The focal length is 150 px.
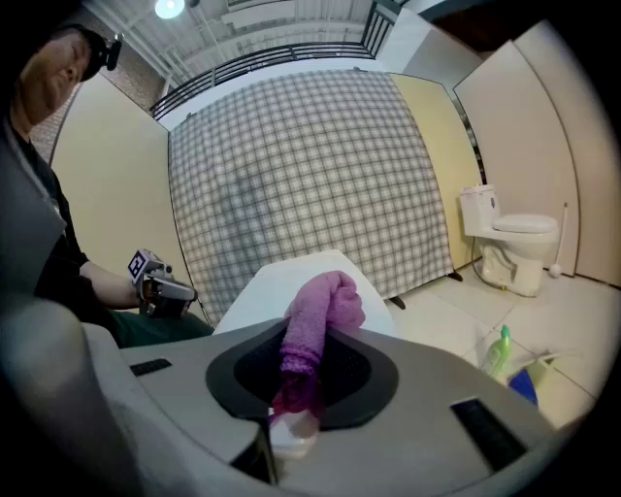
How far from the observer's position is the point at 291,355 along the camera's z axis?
76 millimetres

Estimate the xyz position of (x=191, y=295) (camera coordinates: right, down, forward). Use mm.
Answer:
(-250, 105, 257)

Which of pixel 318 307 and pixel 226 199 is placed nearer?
pixel 318 307

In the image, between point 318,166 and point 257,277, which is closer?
point 257,277

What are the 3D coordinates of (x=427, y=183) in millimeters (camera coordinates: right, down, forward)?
(815, -429, 800)

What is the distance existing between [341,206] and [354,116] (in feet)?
2.043

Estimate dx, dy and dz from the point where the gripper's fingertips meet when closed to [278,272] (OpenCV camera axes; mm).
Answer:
(-117, 55, 495)

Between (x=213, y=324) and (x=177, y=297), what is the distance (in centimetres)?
105.9

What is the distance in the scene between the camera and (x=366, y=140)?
0.771 meters

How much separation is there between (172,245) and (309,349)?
4.100ft

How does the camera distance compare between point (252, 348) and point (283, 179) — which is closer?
point (252, 348)

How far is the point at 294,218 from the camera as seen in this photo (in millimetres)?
836

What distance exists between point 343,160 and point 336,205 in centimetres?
27.9

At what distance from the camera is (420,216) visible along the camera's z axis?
0.832 meters

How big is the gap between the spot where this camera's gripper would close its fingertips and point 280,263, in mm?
636

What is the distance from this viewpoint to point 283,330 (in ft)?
0.284

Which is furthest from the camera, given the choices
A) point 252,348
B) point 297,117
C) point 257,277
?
point 297,117

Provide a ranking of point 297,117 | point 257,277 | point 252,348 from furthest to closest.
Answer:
1. point 297,117
2. point 257,277
3. point 252,348

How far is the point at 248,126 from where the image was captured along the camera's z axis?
757 mm

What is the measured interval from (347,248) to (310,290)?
0.789 meters

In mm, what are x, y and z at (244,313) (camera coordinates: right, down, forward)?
(-168, 174, 346)

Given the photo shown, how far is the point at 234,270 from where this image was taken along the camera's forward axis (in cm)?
89.8

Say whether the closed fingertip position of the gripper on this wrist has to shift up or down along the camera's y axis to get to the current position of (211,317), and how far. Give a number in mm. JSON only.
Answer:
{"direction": "down", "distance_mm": 526}

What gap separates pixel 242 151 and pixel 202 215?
19.72 inches

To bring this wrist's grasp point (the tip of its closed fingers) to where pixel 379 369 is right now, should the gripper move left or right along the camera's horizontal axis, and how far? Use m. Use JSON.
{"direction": "right", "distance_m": 0.037}

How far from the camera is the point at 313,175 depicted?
2.632 ft

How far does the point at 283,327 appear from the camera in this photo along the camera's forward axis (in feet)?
0.288
